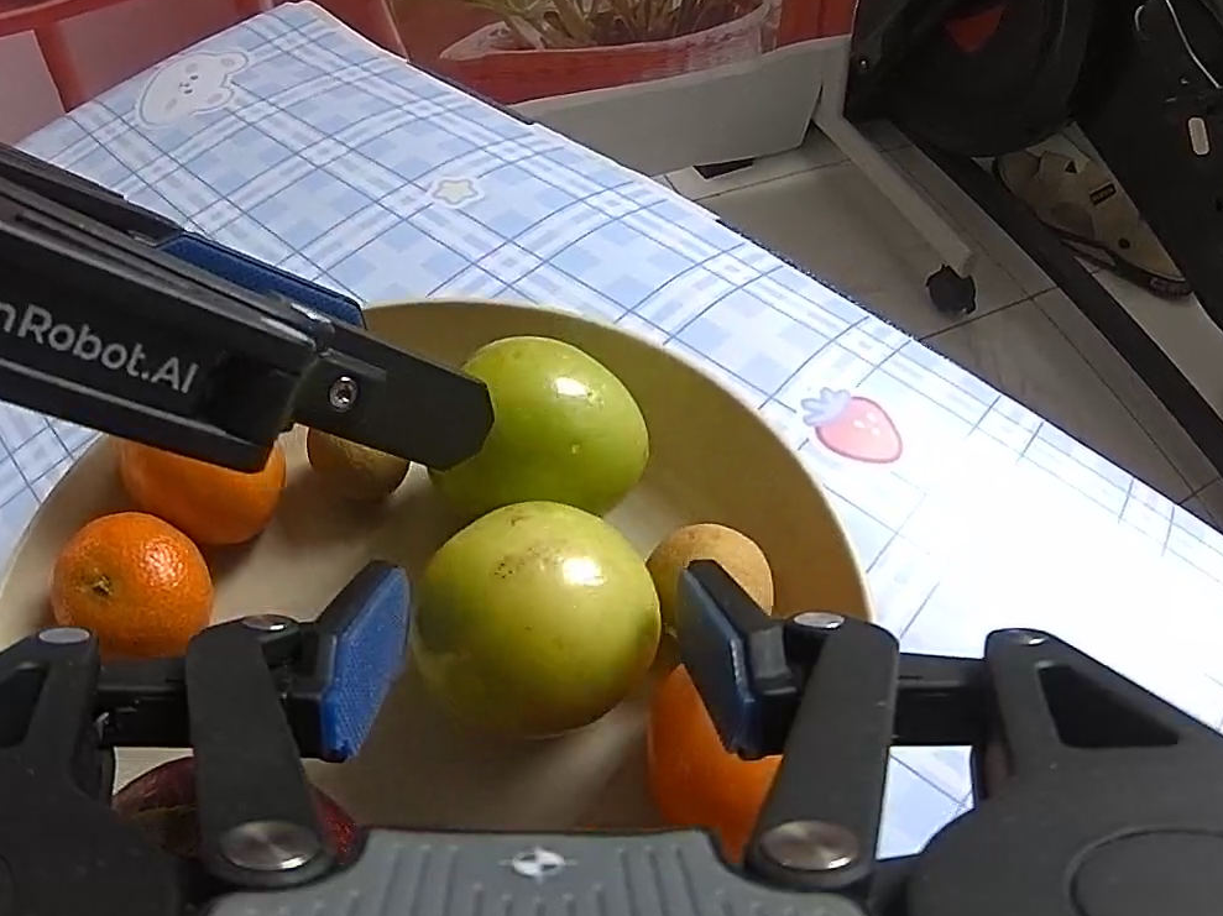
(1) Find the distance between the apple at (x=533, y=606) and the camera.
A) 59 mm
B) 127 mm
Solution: B
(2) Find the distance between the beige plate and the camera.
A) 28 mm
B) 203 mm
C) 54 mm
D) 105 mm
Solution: B
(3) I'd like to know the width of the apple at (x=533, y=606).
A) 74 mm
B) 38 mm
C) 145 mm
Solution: B
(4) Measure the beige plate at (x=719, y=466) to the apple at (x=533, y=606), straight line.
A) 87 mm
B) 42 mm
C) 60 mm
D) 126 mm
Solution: A
